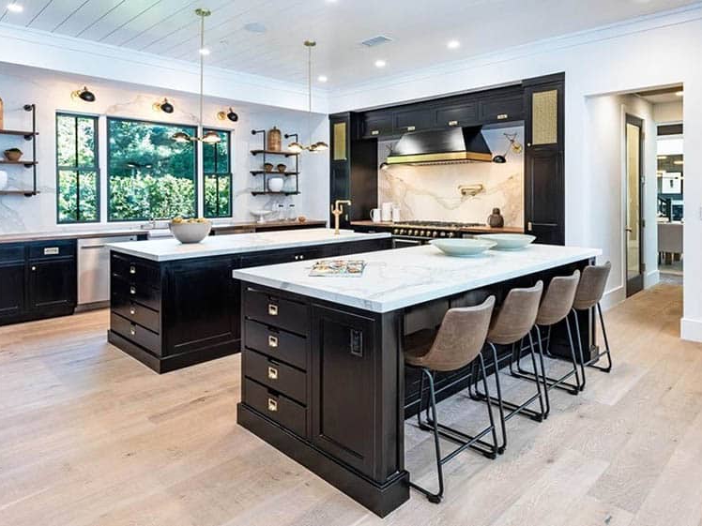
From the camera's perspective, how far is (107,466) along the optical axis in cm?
253

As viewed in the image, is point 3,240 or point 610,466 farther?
point 3,240

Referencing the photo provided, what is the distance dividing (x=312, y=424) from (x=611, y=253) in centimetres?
477

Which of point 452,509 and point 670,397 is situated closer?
point 452,509

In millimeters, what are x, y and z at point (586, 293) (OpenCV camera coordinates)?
(1601, 211, 3520)

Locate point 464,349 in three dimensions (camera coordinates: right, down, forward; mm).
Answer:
(506, 386, 2325)

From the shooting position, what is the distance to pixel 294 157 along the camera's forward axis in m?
8.45

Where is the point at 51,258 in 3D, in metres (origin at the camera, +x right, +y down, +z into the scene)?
(-3.17, -0.05, 5.60)

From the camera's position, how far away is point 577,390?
3.37 metres

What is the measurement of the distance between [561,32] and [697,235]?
235cm

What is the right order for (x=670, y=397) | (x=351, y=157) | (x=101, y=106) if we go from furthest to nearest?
(x=351, y=157), (x=101, y=106), (x=670, y=397)

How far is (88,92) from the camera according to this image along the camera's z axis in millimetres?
6069

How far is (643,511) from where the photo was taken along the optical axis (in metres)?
2.09

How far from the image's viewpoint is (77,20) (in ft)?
15.6

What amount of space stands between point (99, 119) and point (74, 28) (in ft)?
5.27

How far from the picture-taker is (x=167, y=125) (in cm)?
704

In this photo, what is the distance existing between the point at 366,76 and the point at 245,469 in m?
5.72

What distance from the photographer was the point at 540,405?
3.14 m

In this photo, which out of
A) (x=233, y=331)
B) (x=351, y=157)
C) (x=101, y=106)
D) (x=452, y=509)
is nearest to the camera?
(x=452, y=509)

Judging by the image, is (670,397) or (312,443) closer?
(312,443)

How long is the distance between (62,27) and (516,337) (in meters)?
4.95

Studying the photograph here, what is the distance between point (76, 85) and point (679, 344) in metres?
6.83

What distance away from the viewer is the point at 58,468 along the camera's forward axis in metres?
2.52
